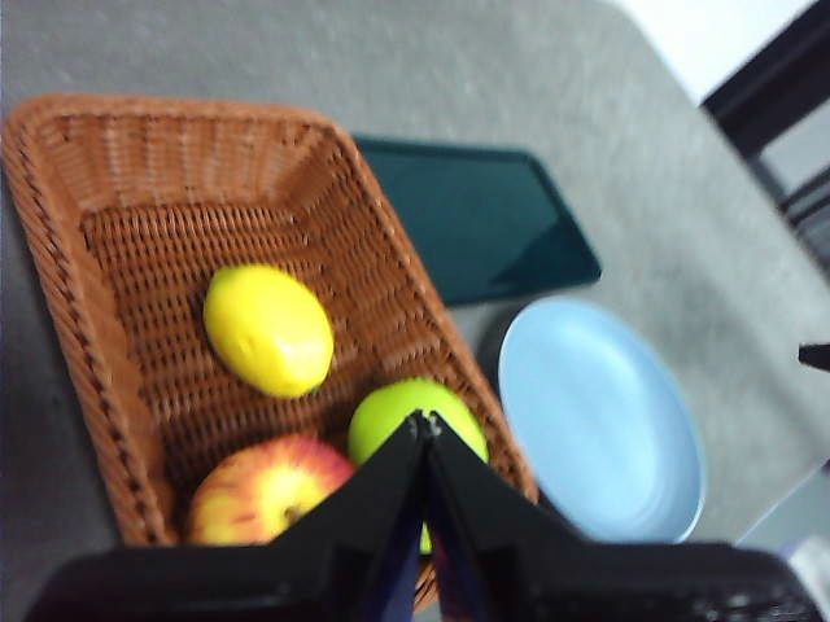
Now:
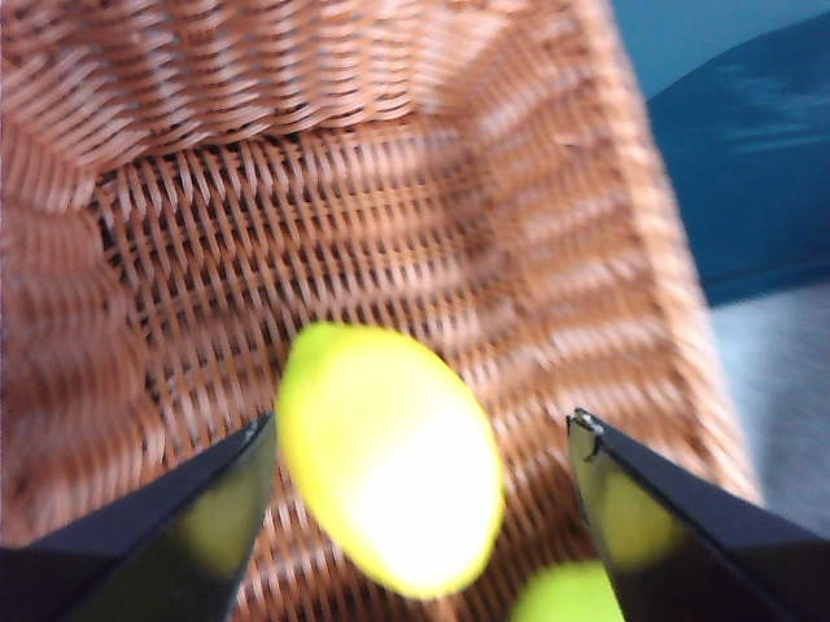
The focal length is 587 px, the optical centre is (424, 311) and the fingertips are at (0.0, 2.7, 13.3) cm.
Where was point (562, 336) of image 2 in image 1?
[360, 302]
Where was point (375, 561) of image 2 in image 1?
[272, 359]
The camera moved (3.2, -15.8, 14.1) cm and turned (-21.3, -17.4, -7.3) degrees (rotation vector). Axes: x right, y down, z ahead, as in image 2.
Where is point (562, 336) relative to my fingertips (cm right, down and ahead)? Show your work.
In image 1: (360, 302)
Lens distortion: small
With the camera's turn undone = (360, 302) rotated by (21.3, 17.4, 7.3) degrees = (561, 72)
Shift in y = 72 - 336 = -264 px
Pixels from centre = 72 - 311 = -239 px
Depth = (focal length * move down - pixels from centre * move ahead) / shift = (587 * (-15.8) - (-239) * 14.1) / (-264) = (-9274.6 - (-3369.9)) / (-264) = -5904.7 / (-264) = 22.4 cm
Right of the camera = (x - centre x) * depth / focal length = (562 - 424) * 22.4 / 587 = 5.3 cm
Down from the camera = (y - centre y) * depth / focal length = (336 - 311) * 22.4 / 587 = 1.0 cm
From the fingertips = (right, down, depth) - fingertips = (5.3, 1.0, 22.4) - (0.0, 2.7, 13.3) = (5.3, -1.7, 9.1) cm
Between the fingers? no
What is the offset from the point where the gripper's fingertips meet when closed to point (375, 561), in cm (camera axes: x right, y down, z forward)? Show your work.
In image 1: (272, 359)
Lens distortion: small
With the camera's turn undone = (272, 359) rotated by (21.3, 17.4, 7.3) degrees = (462, 128)
Shift in y = 128 - 561 = -433 px
Pixels from centre = 128 - 311 = -183 px
Depth = (focal length * move down - pixels from centre * move ahead) / shift = (587 * (-15.8) - (-183) * 14.1) / (-433) = (-9274.6 - (-2580.3)) / (-433) = -6694.3 / (-433) = 15.5 cm
Right of the camera = (x - centre x) * depth / focal length = (375 - 424) * 15.5 / 587 = -1.3 cm
Down from the camera = (y - centre y) * depth / focal length = (561 - 311) * 15.5 / 587 = 6.6 cm
From the fingertips = (right, down, depth) - fingertips = (-1.3, 6.6, 15.5) - (0.0, 2.7, 13.3) = (-1.3, 3.9, 2.2) cm
Between the fingers? no
